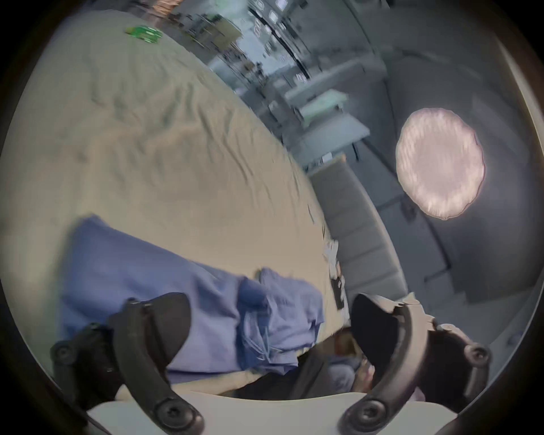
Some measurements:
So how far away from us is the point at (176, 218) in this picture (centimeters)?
18.9 cm.
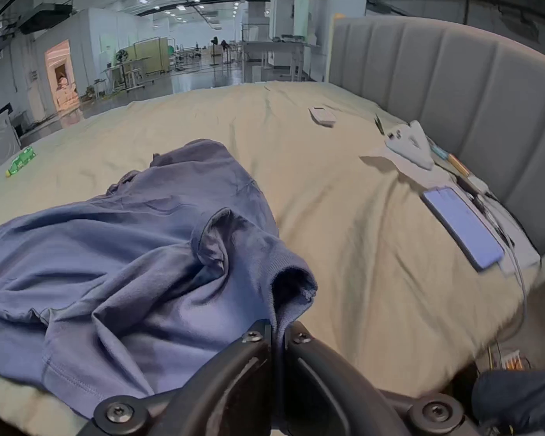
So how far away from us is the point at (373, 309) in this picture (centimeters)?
18.1 cm.
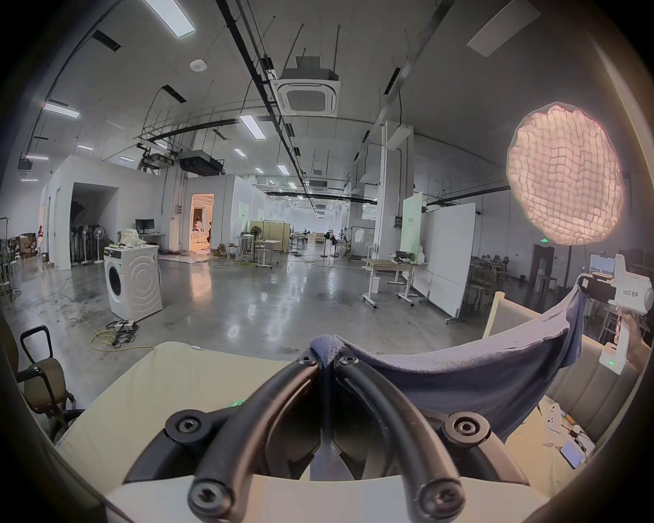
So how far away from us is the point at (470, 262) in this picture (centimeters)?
226.4 cm.
